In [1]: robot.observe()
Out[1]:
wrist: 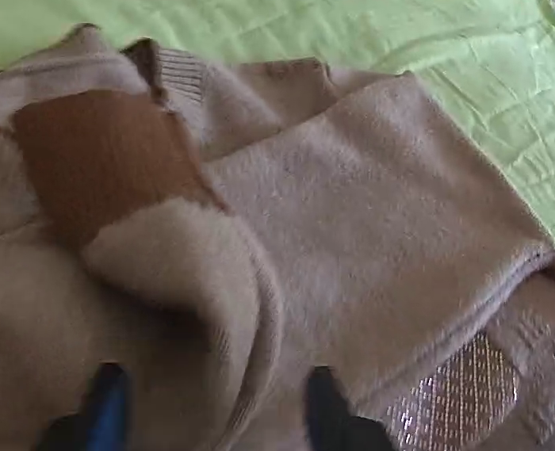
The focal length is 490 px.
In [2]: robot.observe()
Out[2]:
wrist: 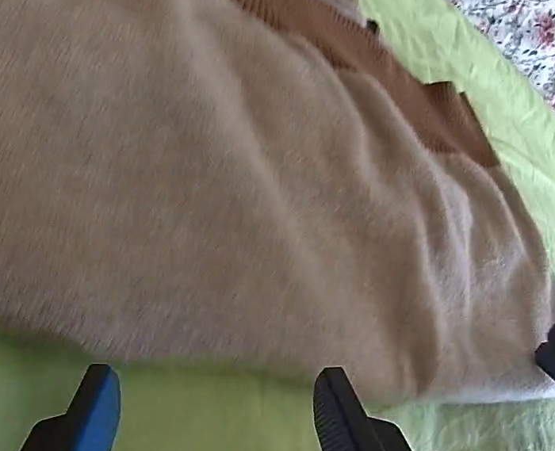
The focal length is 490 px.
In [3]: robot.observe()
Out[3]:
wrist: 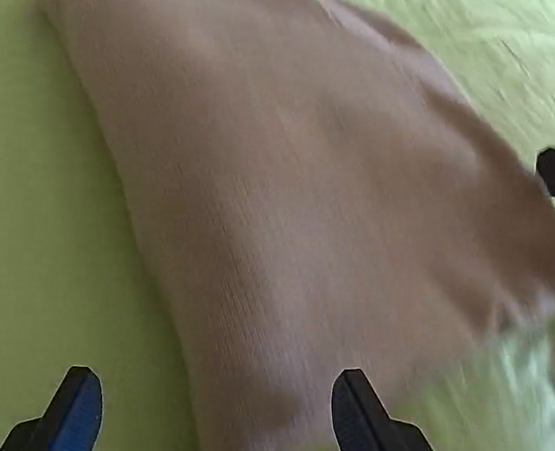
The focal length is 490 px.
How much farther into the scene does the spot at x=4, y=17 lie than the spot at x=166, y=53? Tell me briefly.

Estimated 5.7 cm.

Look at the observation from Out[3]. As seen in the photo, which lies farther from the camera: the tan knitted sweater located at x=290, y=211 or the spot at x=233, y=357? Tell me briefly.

The tan knitted sweater located at x=290, y=211, by depth.

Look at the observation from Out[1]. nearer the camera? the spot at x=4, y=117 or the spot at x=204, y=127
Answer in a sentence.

It's the spot at x=4, y=117.

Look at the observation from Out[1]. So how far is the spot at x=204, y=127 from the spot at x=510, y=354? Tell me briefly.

Straight line: 18.5 cm.

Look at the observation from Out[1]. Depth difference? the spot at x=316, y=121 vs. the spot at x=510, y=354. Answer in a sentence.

It's 7.3 cm deeper.

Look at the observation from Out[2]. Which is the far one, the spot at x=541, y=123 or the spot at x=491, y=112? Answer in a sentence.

It would be the spot at x=541, y=123.

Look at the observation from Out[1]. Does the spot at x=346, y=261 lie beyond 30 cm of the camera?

no

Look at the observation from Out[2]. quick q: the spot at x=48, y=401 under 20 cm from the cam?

yes

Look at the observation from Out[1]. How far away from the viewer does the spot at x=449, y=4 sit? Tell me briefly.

Roughly 44.3 cm.

